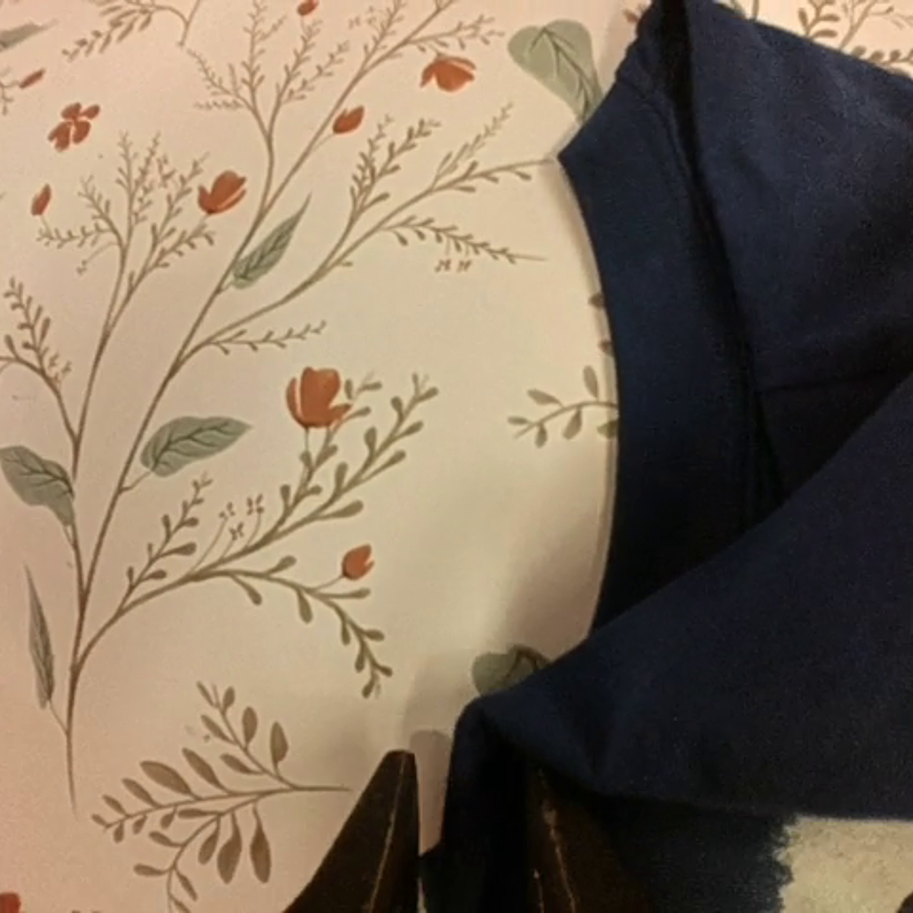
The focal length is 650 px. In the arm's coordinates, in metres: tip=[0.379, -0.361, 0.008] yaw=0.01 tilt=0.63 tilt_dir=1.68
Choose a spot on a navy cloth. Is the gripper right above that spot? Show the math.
Navy cloth: at (841, 246)
Going straight down, the gripper lands at: (475, 762)
Offset right in the picture ≈ 0.068 m
Offset up in the picture ≈ 0.089 m
Picture right, in the arm's axes = (cos(yaw), sin(yaw)) = (cos(0.01), sin(0.01)) = (1.000, 0.010)
Picture up, in the arm's axes = (-sin(yaw), cos(yaw)) = (-0.010, 1.000)
Move = offset right × picture right + offset up × picture up = 0.068 × (1.000, 0.010) + 0.089 × (-0.010, 1.000) = (0.067, 0.090) m
Target = tip + move = (0.379, -0.361) + (0.067, 0.090) = (0.446, -0.271) m
Distance to move = √(0.067² + 0.090²) = 0.112 m
Lined up (within 0.02 m)? 0.112 ≥ 0.02, so no
